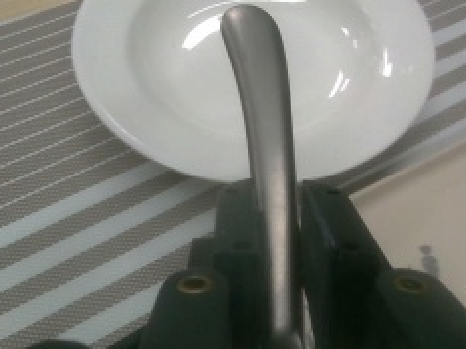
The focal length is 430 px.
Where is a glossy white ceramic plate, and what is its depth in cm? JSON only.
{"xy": [149, 50], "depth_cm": 26.6}
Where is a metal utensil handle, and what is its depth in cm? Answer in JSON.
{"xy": [248, 26], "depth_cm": 11.8}
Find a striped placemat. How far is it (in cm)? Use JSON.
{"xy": [54, 225], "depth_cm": 22.4}
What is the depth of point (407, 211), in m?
0.232
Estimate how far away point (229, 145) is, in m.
0.222
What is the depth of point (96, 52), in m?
0.242
